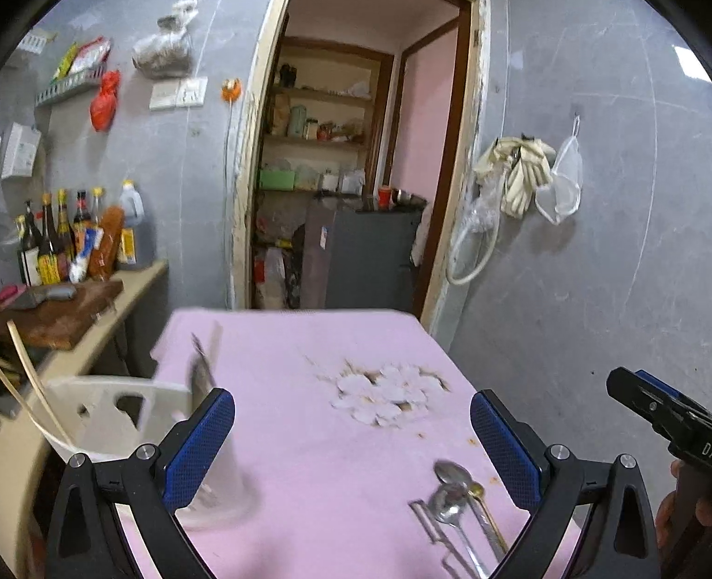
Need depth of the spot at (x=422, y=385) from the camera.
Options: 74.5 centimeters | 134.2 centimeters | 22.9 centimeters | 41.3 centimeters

41.3 centimeters

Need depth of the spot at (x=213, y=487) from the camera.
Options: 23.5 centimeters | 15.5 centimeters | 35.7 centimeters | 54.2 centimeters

15.5 centimeters

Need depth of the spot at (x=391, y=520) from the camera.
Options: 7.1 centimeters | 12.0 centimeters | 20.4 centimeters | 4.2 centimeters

20.4 centimeters

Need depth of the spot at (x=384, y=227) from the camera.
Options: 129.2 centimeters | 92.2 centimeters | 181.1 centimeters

129.2 centimeters

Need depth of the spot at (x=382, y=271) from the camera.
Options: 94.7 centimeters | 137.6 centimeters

137.6 centimeters

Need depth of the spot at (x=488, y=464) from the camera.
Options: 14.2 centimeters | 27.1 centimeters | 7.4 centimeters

27.1 centimeters

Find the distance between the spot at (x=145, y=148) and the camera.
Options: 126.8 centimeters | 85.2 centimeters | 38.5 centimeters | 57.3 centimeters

57.3 centimeters

